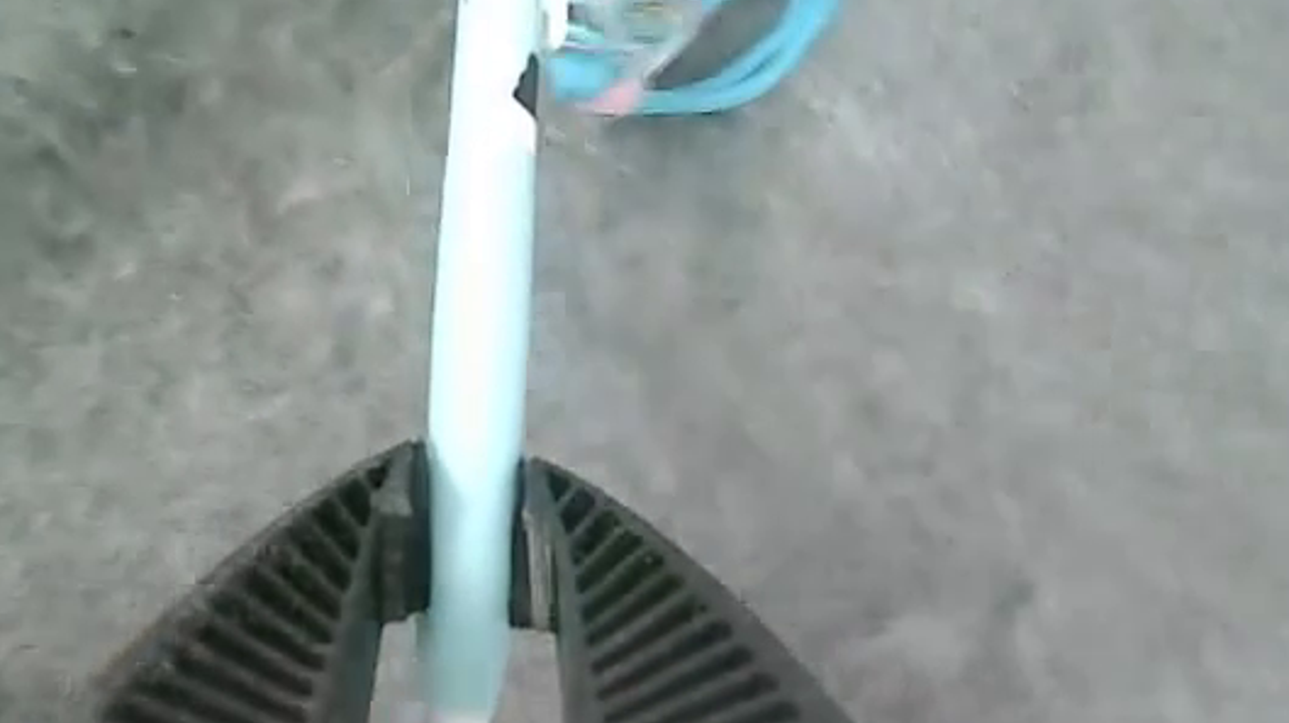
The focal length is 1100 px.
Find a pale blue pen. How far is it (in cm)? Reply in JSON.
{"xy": [490, 166], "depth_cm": 13.5}
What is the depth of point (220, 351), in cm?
27.4
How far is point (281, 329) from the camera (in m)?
0.277
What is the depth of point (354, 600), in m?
0.106
